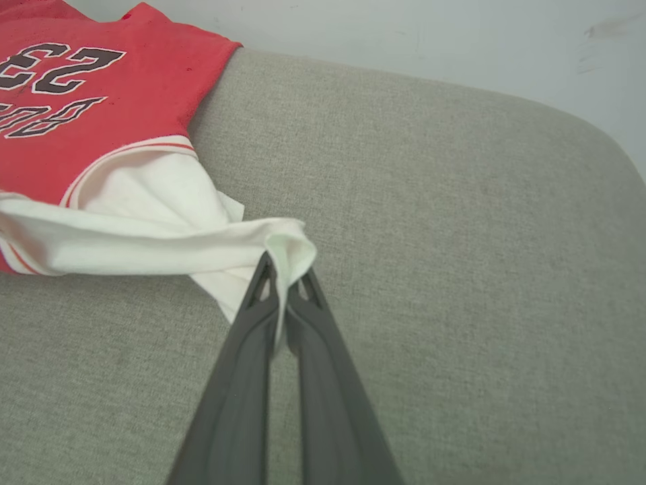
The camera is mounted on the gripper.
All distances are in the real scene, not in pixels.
Length of the straight line joining the spot at [33, 30] and the spot at [581, 329]? A rough figure will do. Write numbers in words.
fifty centimetres
From the camera, how far is the spot at [533, 255]? A rough figure will do. Write numbers in words.
twenty-two centimetres
How much depth separates the spot at [398, 149] from the spot at [396, 56]? A rough figure will do. Write numbers in words.
nineteen centimetres
